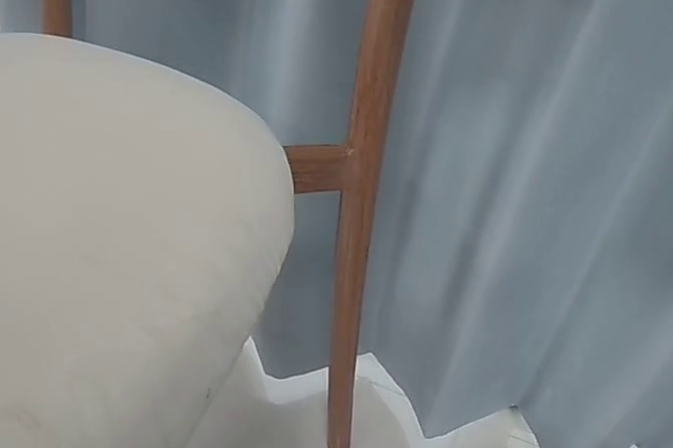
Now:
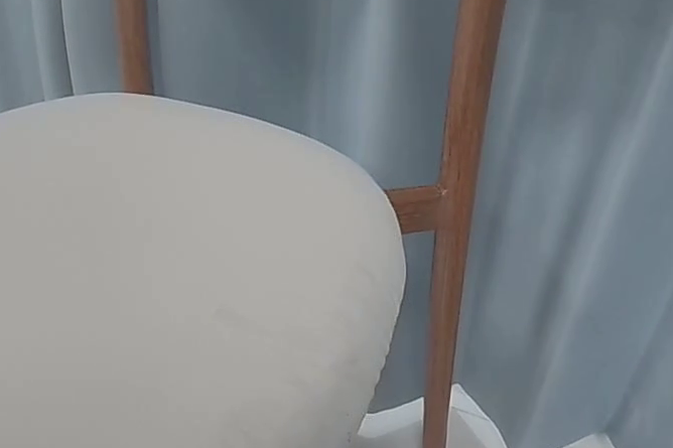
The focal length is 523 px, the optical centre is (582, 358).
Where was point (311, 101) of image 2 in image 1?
[235, 55]
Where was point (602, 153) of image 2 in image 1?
[518, 123]
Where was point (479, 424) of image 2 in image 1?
[390, 395]
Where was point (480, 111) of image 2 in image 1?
[389, 70]
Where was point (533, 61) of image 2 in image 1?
[458, 26]
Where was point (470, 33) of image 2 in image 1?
out of view
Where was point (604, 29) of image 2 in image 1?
out of view
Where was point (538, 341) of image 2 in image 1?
[447, 313]
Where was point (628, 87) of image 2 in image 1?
[547, 56]
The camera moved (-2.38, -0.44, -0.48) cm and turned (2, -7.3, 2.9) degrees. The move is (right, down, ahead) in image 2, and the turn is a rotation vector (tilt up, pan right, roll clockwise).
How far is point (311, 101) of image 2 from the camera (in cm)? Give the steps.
Match in image 1: (235, 55)
Lens distortion: too large to triangulate
Depth ≈ 43.2 cm
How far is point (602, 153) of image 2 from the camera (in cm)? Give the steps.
Match in image 1: (518, 123)
Lens distortion: too large to triangulate
Depth ≈ 36.9 cm
